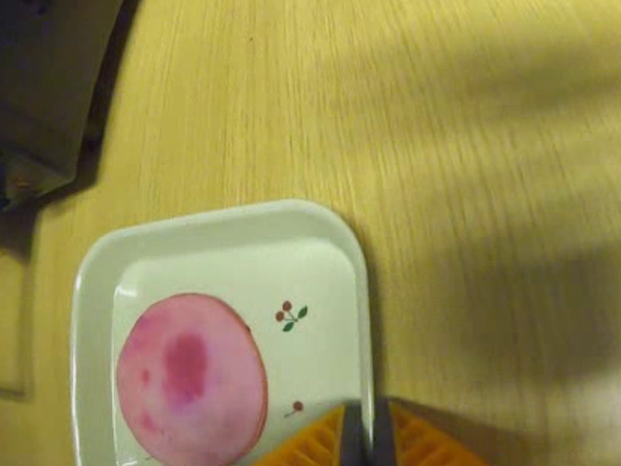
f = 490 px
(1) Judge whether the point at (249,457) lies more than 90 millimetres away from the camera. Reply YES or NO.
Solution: YES
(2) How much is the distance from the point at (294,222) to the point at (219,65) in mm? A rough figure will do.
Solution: 127
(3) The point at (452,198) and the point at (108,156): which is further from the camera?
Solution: point at (108,156)
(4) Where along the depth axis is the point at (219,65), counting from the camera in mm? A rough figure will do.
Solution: 249
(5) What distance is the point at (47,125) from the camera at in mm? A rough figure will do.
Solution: 231
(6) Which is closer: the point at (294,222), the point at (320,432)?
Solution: point at (320,432)
